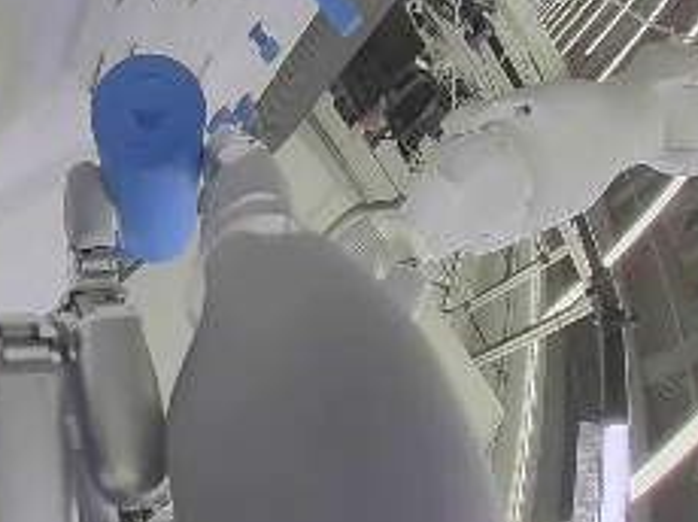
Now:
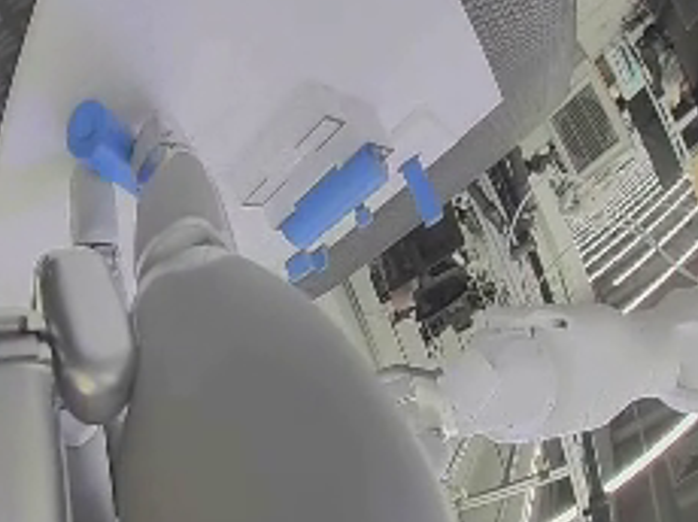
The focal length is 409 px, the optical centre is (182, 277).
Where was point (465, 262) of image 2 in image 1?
[430, 66]
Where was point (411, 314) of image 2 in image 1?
[386, 134]
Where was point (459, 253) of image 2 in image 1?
[422, 58]
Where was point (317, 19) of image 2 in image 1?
out of view
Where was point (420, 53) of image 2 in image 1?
out of view
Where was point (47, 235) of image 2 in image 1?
out of view
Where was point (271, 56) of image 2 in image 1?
out of view
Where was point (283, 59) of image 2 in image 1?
out of view
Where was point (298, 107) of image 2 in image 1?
out of view
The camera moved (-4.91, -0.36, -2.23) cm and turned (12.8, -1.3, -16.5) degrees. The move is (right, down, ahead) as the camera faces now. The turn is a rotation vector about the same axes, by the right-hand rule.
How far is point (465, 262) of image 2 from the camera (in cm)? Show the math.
Match in image 1: (430, 66)
Lens distortion: too large to triangulate
Estimated depth ~ 156.1 cm
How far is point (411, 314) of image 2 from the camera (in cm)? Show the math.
Match in image 1: (386, 134)
Lens distortion: too large to triangulate
Estimated depth ~ 185.3 cm
